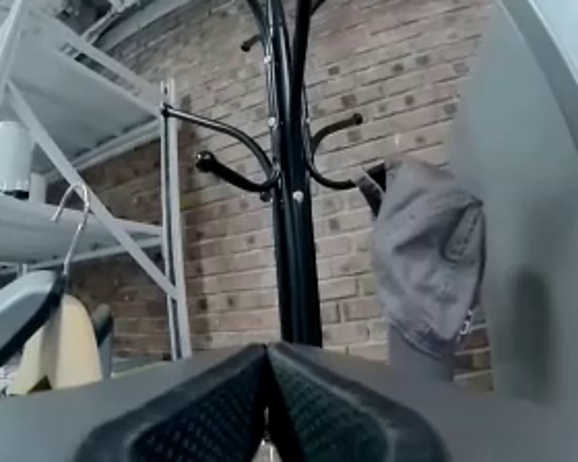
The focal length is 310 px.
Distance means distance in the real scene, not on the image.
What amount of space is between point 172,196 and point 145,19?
108.4cm

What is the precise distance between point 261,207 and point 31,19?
0.82 meters

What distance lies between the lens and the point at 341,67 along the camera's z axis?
902 millimetres

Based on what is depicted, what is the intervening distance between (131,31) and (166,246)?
1.23 metres

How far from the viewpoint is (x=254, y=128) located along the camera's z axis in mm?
992

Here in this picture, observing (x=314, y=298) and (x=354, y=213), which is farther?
(x=354, y=213)

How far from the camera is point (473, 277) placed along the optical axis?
277mm

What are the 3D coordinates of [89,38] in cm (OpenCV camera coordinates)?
(-99.4, -95.2, 119.8)

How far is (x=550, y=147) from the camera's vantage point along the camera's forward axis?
0.27 metres

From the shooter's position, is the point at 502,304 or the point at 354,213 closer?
the point at 502,304

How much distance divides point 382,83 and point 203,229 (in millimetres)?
739

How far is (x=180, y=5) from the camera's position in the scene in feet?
3.96

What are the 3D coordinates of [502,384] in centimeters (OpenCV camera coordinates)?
(46.0, 33.9, 58.3)

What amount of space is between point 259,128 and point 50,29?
68.6 centimetres

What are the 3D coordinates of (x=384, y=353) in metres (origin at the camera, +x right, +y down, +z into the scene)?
(0.255, 0.327, 0.800)

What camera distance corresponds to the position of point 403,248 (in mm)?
283

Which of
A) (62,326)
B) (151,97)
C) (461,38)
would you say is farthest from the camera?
(151,97)

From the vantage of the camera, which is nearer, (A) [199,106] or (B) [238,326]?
(B) [238,326]

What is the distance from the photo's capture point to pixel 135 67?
1.26 metres

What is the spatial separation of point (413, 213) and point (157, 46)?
57.18 inches

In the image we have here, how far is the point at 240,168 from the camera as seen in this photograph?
3.272 feet

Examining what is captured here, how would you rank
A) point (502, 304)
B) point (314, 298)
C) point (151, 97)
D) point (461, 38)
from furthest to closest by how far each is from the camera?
point (151, 97) → point (461, 38) → point (502, 304) → point (314, 298)

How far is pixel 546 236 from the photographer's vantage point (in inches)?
12.55
